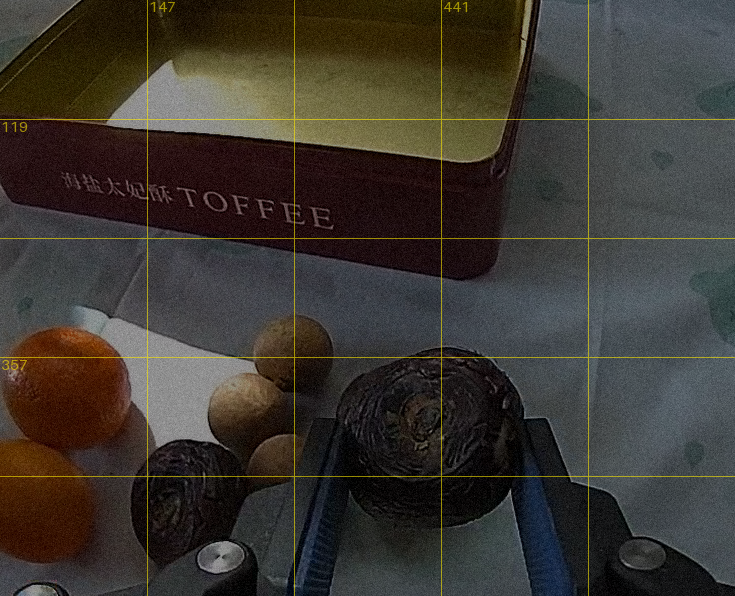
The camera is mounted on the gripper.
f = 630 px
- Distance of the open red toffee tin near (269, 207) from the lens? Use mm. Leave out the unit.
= 216
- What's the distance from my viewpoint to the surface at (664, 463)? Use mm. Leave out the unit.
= 170
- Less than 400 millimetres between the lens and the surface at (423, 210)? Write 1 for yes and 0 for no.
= 1
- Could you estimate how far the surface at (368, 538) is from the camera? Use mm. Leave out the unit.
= 166
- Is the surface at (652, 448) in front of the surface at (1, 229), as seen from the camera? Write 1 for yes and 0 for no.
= 1
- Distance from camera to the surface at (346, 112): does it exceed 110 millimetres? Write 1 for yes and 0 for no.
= 1
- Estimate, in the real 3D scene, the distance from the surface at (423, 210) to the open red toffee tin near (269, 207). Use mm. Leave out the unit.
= 57
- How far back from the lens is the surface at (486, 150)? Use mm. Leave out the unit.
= 261
